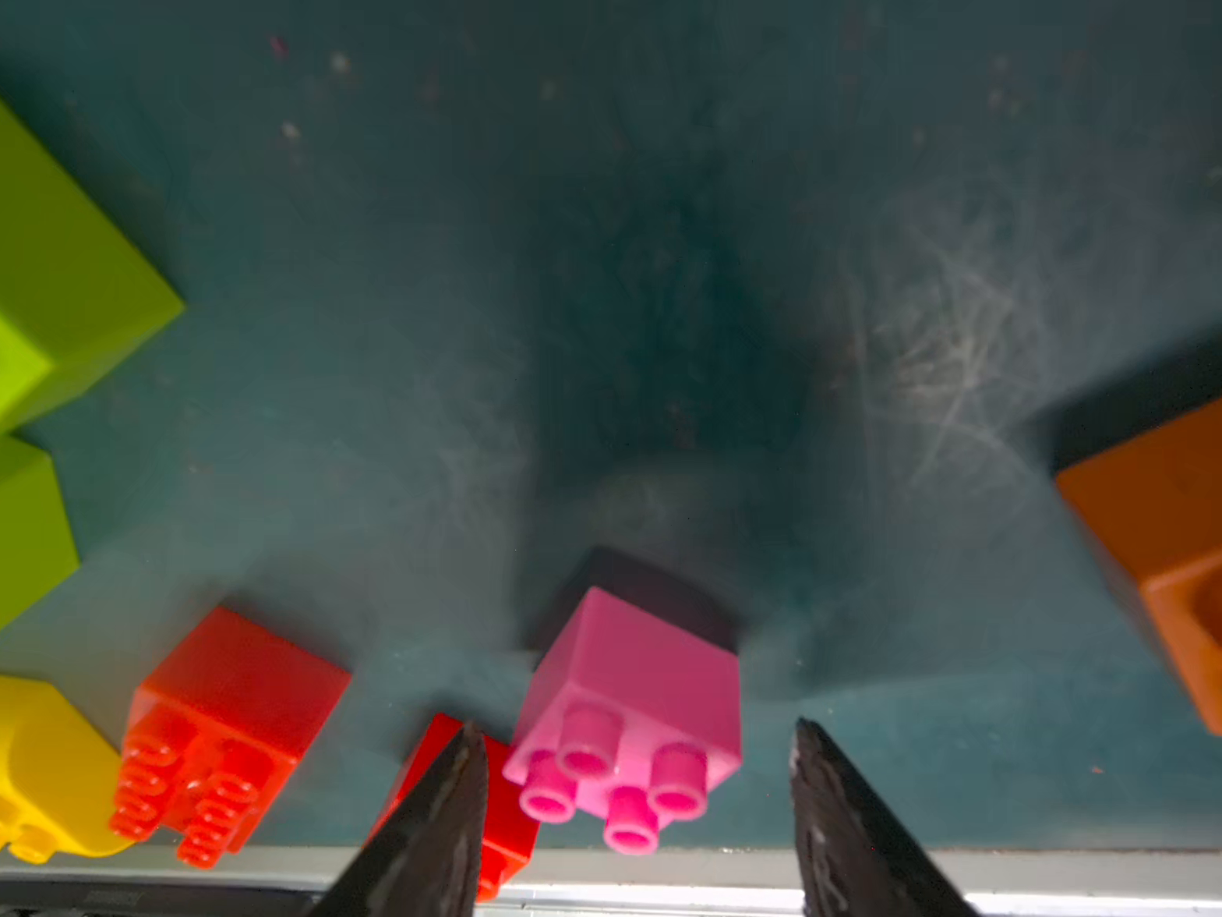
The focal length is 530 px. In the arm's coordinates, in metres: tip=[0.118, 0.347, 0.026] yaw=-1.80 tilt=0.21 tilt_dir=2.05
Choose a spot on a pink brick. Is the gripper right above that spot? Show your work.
Pink brick: pixel (626, 696)
Spot straight below the gripper: (622, 760)
Gap right in the image: about 0.001 m
Gap up in the image: about 0.023 m
Image right, in the arm's axes = (cos(yaw), sin(yaw)) = (cos(-1.80), sin(-1.80)) = (-0.227, -0.974)
Image up, in the arm's axes = (-sin(yaw), cos(yaw)) = (0.974, -0.227)
Move = gap right * image right + gap up * image up = 0.001 * (-0.227, -0.974) + 0.023 * (0.974, -0.227) = (0.022, -0.006) m
Goal = tip + move = (0.118, 0.347) + (0.022, -0.006) = (0.140, 0.341) m
Distance to move = sqrt(0.022^2 + (-0.006)^2) = 0.023 m
Lined up (within 0.02 m)? 0.023 >= 0.02, so no
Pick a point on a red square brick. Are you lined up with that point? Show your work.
Red square brick: pixel (510, 846)
Spot straight below the gripper: (622, 760)
Gap right in the image: about -0.023 m
Gap up in the image: about -0.030 m
Image right, in the arm's axes = (cos(yaw), sin(yaw)) = (cos(-1.80), sin(-1.80)) = (-0.227, -0.974)
Image up, in the arm's axes = (-sin(yaw), cos(yaw)) = (0.974, -0.227)
Move = gap right * image right + gap up * image up = -0.023 * (-0.227, -0.974) + (-0.030) * (0.974, -0.227) = (-0.024, 0.029) m
Goal = tip + move = (0.118, 0.347) + (-0.024, 0.029) = (0.094, 0.376) m
Distance to move = sqrt((-0.024)^2 + 0.029^2) = 0.038 m
Lined up (within 0.02 m)? 0.038 >= 0.02, so no
